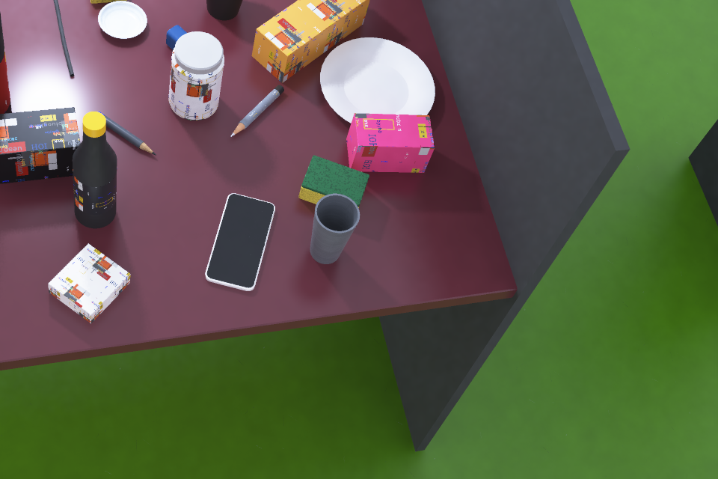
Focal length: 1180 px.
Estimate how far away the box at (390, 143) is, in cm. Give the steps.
Actual size ≈ 13.6 cm
Edge pixels: (347, 142), (434, 144)
Apparent size = √((434 - 347)² + (144 - 142)²) = 87 px
Depth = focal length × actual size / apparent size = 1180 × 13.6 / 87 = 184.5 cm
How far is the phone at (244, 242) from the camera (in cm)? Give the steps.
Actual size ≈ 7.3 cm
Edge pixels: (216, 235), (264, 248)
Apparent size = √((264 - 216)² + (248 - 235)²) = 50 px
Depth = focal length × actual size / apparent size = 1180 × 7.3 / 50 = 172.3 cm
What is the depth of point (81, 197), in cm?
166.2
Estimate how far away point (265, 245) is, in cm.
176.1
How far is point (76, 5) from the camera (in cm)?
192.1
